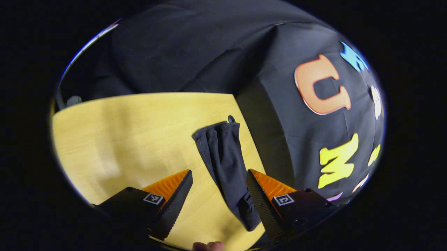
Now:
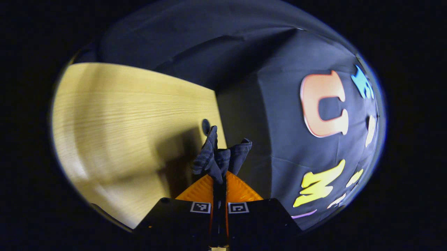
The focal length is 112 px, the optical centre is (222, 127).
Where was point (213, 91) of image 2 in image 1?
[231, 95]
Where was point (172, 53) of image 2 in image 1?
[191, 71]
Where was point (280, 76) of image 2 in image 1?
[276, 72]
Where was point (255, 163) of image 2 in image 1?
[274, 144]
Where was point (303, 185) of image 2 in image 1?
[322, 162]
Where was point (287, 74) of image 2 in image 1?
[280, 69]
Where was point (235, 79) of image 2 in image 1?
[244, 83]
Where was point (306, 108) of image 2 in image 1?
[304, 93]
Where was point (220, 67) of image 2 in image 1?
[232, 75]
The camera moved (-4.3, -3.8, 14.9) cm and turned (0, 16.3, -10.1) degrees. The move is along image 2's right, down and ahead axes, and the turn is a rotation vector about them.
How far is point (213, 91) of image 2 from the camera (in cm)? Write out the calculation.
Match in image 1: (231, 95)
Lens distortion: too large to triangulate
Depth: about 43.5 cm
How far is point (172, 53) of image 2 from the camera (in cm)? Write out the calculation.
Match in image 1: (191, 71)
Lens distortion: too large to triangulate
Depth: about 34.5 cm
